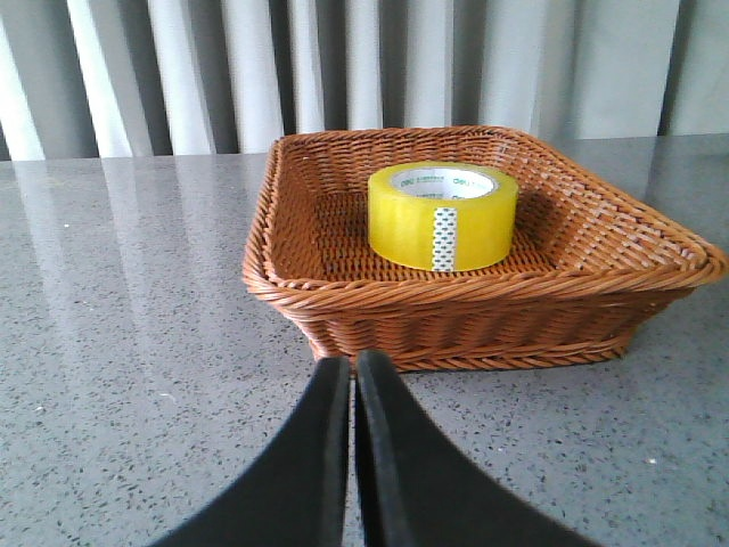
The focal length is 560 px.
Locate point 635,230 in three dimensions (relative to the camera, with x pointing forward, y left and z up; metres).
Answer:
(0.343, -0.164, 0.012)

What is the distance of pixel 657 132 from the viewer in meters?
0.800

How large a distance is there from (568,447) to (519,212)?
0.252 meters

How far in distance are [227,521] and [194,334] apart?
30.4 centimetres

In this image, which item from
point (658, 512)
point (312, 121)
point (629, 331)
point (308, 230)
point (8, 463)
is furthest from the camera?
point (312, 121)

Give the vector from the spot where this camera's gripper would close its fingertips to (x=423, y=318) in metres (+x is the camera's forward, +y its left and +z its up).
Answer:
(0.158, -0.029, 0.000)

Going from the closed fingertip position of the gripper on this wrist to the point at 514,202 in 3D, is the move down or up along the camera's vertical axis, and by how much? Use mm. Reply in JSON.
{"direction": "up", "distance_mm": 68}

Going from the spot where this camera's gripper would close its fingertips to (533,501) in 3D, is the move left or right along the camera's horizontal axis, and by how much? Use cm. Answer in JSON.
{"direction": "right", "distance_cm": 7.1}

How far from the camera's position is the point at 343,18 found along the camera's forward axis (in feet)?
2.359

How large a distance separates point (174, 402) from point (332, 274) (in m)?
0.146

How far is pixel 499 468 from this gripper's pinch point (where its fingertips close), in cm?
16.1

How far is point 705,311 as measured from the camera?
36.6 cm

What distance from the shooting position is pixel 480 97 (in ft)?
2.517

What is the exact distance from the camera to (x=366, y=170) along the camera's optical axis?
1.809 ft

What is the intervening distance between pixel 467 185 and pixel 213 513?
1.313ft

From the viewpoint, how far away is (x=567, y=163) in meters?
0.440

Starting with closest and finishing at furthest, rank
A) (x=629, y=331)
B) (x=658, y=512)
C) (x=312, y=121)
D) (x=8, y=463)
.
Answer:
(x=658, y=512) < (x=8, y=463) < (x=629, y=331) < (x=312, y=121)

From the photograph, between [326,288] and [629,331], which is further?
[629,331]

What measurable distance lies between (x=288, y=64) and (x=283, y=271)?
0.483 meters

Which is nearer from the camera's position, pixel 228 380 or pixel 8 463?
pixel 8 463

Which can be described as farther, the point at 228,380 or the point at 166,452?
the point at 228,380

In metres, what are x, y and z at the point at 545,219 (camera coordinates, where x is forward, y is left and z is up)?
(0.439, -0.141, 0.025)

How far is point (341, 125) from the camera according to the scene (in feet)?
2.554

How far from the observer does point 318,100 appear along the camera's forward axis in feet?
2.415

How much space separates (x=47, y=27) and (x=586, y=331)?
71.0cm

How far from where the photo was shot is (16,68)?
2.208 ft

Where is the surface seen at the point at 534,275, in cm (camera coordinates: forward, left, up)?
(26.8, -8.1, -1.2)
